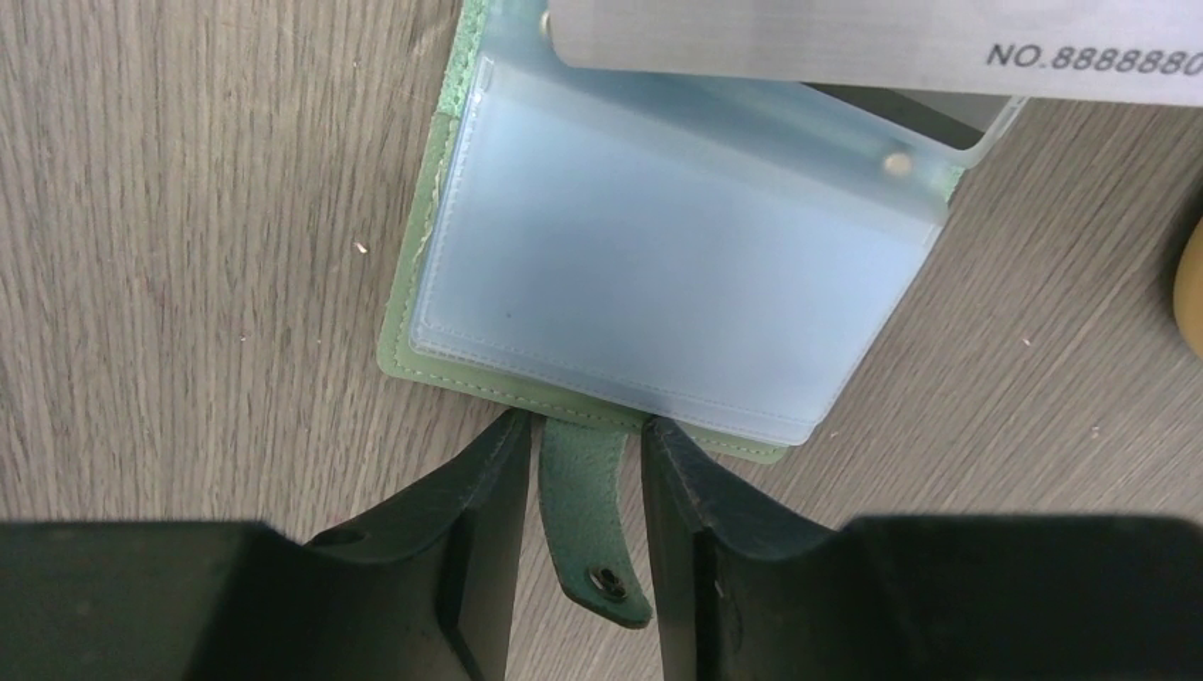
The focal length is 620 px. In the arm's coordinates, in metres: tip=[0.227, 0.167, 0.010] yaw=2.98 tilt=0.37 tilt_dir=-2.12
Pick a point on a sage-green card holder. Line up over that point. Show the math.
Sage-green card holder: at (427, 304)
Where the gripper would land: (581, 422)
Gap right in the image ≈ -0.031 m
Gap up in the image ≈ 0.037 m
Image right, in the arm's axes = (cos(yaw), sin(yaw)) = (cos(2.98), sin(2.98)) = (-0.987, 0.161)
Image up, in the arm's axes = (-sin(yaw), cos(yaw)) = (-0.161, -0.987)
Move = gap right × image right + gap up × image up = -0.031 × (-0.987, 0.161) + 0.037 × (-0.161, -0.987) = (0.025, -0.042) m
Goal = tip + move = (0.227, 0.167) + (0.025, -0.042) = (0.252, 0.125) m
Distance to move = √(0.025² + (-0.042)²) = 0.049 m
Lined up already (within 0.02 m)? 0.049 ≥ 0.02, so no
